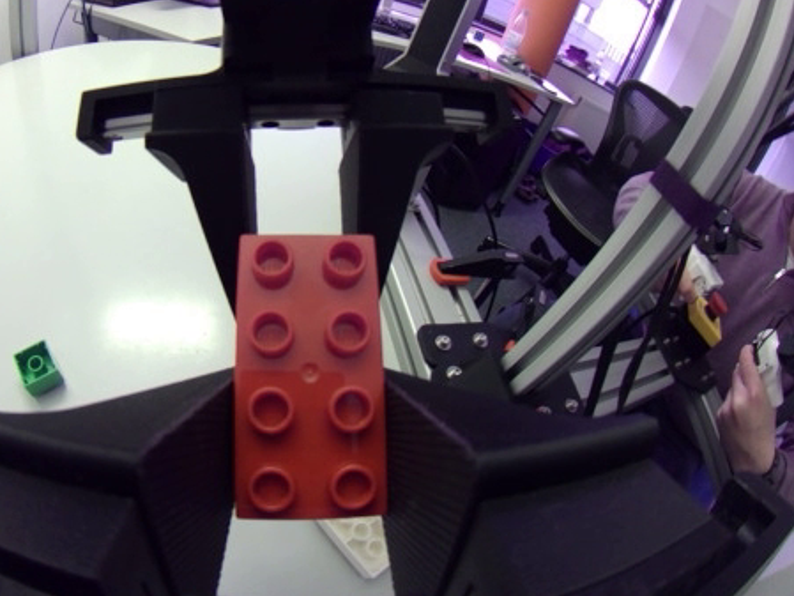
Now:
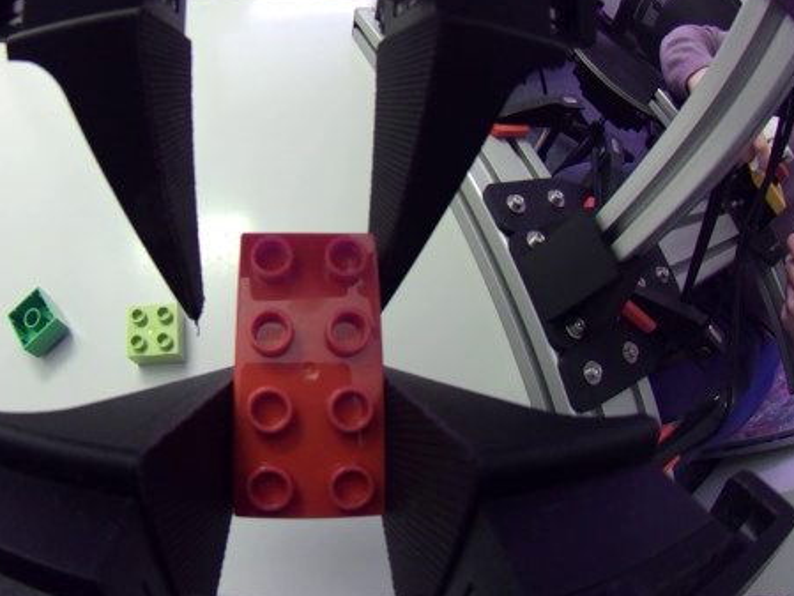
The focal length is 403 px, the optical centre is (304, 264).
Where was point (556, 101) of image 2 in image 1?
[497, 256]
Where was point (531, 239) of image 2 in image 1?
[450, 372]
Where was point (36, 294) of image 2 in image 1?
[41, 345]
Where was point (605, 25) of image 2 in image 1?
[582, 165]
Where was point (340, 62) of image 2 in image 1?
[323, 197]
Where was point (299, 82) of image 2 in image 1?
[286, 211]
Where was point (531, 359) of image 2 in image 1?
hidden
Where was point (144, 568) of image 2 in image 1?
on the gripper
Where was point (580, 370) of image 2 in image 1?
hidden
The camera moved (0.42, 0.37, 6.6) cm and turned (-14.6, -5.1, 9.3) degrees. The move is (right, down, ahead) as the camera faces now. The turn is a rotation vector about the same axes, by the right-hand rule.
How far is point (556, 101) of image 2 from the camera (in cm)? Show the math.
Same point in image 1: (497, 256)
Lens distortion: too large to triangulate
Estimated depth ≈ 26.3 cm
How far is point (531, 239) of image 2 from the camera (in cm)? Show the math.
Same point in image 1: (450, 372)
Lens distortion: too large to triangulate
Estimated depth ≈ 22.2 cm
